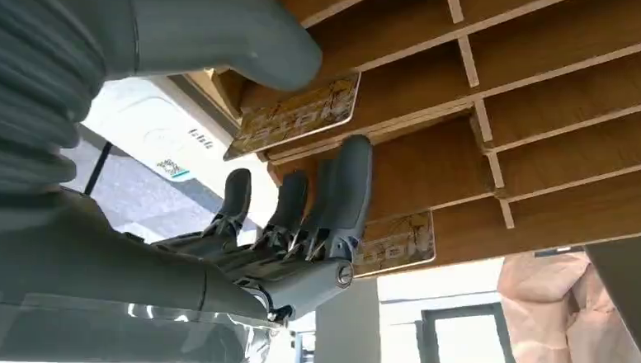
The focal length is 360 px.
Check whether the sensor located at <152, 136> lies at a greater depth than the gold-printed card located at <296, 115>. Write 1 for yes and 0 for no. 1
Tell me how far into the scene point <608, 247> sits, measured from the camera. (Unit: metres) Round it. Around 0.22m.
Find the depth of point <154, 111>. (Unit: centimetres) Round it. It's about 25cm away.
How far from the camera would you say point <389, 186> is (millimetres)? About 195mm.
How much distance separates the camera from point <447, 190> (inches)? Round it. It's 7in away.
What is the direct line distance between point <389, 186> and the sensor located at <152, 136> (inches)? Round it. About 7in, straight-line.
